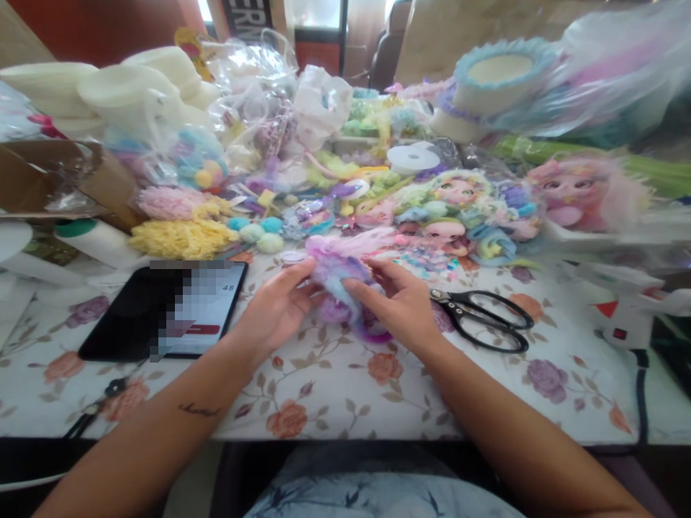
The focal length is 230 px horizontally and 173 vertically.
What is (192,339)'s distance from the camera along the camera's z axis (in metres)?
0.248

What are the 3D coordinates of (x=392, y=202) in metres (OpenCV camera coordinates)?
(0.073, -0.117, 0.360)

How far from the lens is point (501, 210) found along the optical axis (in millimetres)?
320

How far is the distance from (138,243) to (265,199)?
0.192 meters

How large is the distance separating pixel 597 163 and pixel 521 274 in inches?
8.37

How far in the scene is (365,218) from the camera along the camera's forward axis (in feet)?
1.185

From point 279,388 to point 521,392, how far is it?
0.265m

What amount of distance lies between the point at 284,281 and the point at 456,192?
30.6 cm

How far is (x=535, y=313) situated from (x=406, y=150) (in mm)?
391

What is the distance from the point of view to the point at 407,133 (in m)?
0.469

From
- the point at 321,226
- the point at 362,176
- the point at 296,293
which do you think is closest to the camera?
the point at 296,293

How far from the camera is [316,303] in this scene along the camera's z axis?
0.263 m

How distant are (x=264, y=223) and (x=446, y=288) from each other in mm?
296

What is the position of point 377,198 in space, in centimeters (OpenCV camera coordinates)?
(5.2, -13.1, 37.2)

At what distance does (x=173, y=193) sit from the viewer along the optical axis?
282 millimetres

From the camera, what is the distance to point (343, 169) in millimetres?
392

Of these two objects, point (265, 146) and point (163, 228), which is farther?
point (265, 146)

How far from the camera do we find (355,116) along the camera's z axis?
53.8cm

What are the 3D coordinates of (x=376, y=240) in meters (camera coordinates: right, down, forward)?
(0.029, -0.023, 0.214)

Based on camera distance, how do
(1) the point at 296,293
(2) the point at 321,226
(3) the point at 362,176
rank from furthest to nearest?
(3) the point at 362,176 > (2) the point at 321,226 > (1) the point at 296,293

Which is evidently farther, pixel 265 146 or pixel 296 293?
pixel 265 146

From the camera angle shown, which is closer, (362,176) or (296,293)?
(296,293)

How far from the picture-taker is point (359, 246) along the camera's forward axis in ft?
0.683
